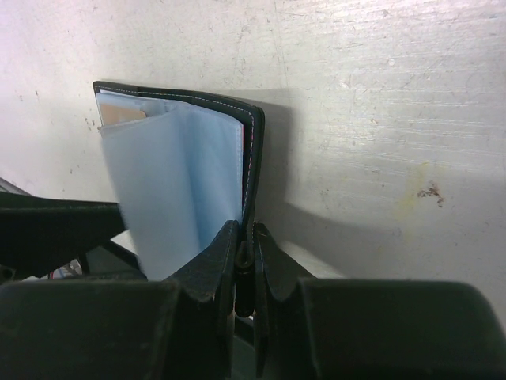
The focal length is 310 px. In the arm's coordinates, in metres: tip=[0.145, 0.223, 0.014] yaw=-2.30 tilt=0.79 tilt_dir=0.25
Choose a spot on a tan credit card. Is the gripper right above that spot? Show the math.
Tan credit card: at (113, 114)
Spot straight below the gripper: (261, 217)
Error right in the picture ≈ -0.115 m
Error up in the picture ≈ 0.037 m
Picture right, in the arm's axes = (cos(yaw), sin(yaw)) = (cos(-2.30), sin(-2.30)) = (-0.666, -0.746)
Picture up, in the arm's axes = (-sin(yaw), cos(yaw)) = (0.746, -0.666)
Move = error right * picture right + error up * picture up = -0.115 * (-0.666, -0.746) + 0.037 * (0.746, -0.666) = (0.104, 0.061) m
Target = tip + move = (0.145, 0.223) + (0.104, 0.061) = (0.249, 0.284) m
Length of the move = sqrt(0.104^2 + 0.061^2) = 0.121 m
Lined up (within 0.02 m)? 0.121 >= 0.02, so no
